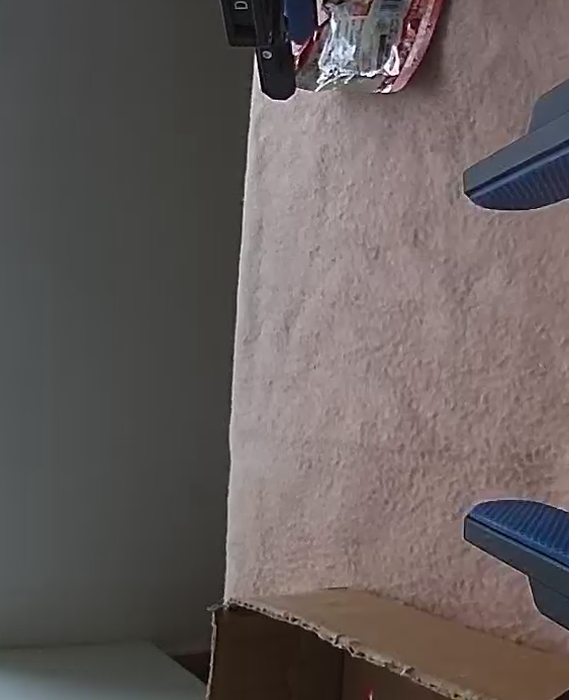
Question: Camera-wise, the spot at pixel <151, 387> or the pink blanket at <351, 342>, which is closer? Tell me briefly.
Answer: The pink blanket at <351, 342> is nearer the lens.

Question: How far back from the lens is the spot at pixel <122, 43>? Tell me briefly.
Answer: The spot at pixel <122, 43> sits about 0.817 m away.

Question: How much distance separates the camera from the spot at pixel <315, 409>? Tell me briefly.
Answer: The depth is 0.300 m.

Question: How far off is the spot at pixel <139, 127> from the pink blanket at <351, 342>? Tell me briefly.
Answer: approx 0.663 m

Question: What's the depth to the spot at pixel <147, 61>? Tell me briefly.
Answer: Estimated at 0.836 m.

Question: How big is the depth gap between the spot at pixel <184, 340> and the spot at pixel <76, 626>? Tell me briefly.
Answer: 0.126 m behind.

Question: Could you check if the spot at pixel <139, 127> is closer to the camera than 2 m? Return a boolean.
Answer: True

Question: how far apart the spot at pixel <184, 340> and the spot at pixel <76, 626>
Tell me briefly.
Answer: Best guess: 0.407 m.

